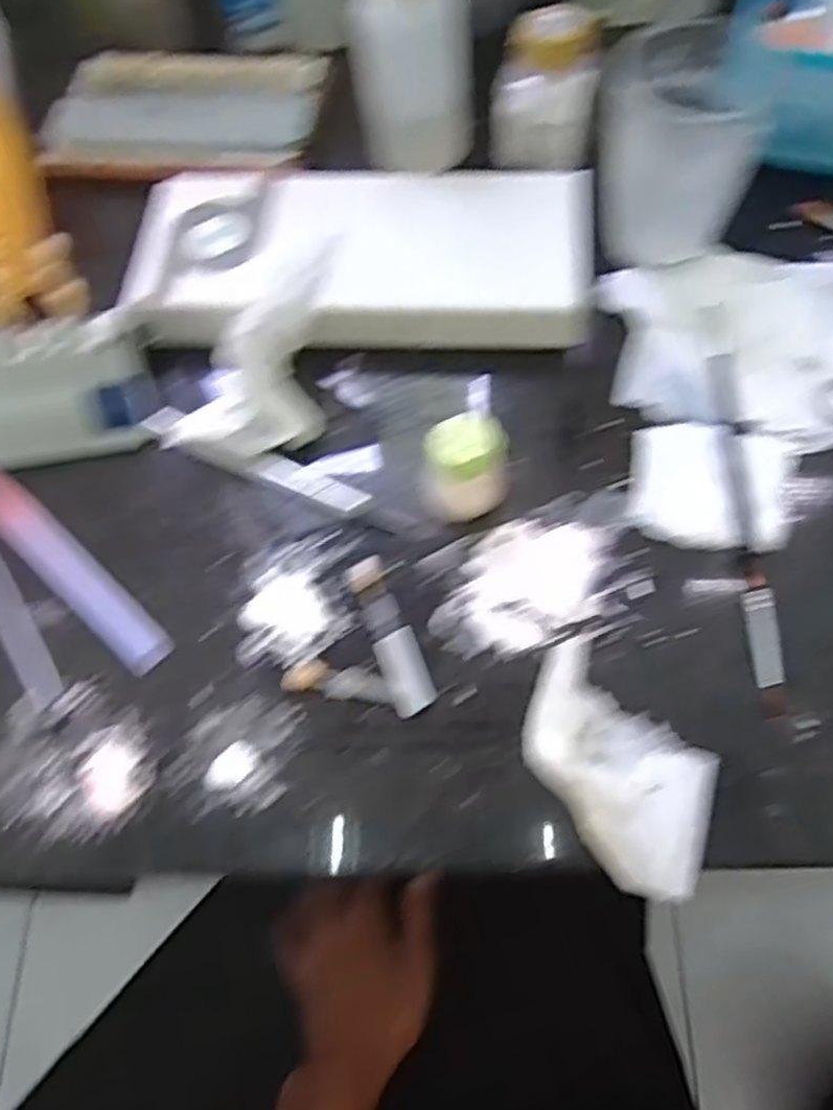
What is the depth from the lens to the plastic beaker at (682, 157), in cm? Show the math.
Opposite edges: (682, 23), (682, 262)
Real size parallel to the image plane: about 11.2 cm
Size in pixels = 262 - 23 = 239 px
Focal length: about 800 px
Distance from the camera = focal length * real size / size in pixels = 800 * 11.2 / 239 = 37.5 cm
